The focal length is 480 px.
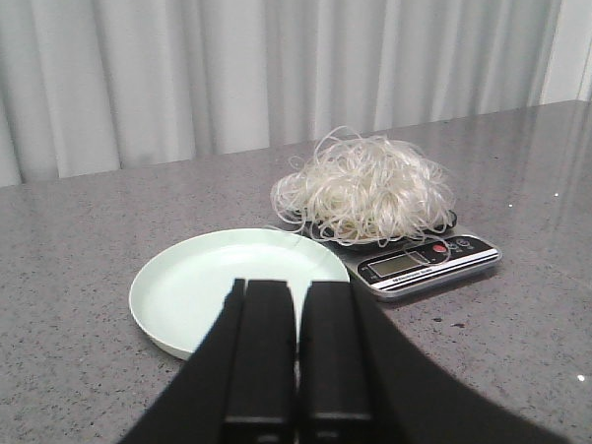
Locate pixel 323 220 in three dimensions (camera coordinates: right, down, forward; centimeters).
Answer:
(2.7, -0.2, 47.1)

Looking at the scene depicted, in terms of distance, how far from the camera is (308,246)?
0.47 metres

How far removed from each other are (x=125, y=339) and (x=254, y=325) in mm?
323

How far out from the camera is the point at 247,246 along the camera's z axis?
0.49 metres

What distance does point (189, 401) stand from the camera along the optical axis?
73 millimetres

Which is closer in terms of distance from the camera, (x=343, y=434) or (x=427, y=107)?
(x=343, y=434)

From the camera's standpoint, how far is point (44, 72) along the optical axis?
2.025ft

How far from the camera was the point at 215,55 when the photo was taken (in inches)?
29.12

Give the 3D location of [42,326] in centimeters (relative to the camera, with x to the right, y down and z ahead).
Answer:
(-20.6, 8.4, 40.1)

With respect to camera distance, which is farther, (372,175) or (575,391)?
(372,175)

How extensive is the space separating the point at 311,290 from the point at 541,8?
1100 mm

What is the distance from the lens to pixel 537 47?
3.354ft

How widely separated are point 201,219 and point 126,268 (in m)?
0.12

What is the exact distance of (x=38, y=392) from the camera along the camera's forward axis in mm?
339

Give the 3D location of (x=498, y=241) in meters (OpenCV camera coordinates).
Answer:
(0.217, 0.021, 0.519)

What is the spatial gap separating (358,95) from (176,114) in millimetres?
338

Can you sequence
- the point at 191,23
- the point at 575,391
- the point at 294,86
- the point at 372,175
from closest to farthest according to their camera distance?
the point at 575,391 < the point at 372,175 < the point at 191,23 < the point at 294,86

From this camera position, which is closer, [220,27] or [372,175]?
[372,175]

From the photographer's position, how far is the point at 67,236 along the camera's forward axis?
53.7 centimetres

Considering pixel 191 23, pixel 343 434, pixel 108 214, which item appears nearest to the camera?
pixel 343 434

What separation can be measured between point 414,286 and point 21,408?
0.992 feet

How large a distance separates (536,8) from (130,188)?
2.872 feet

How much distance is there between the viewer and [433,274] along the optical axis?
16.81 inches
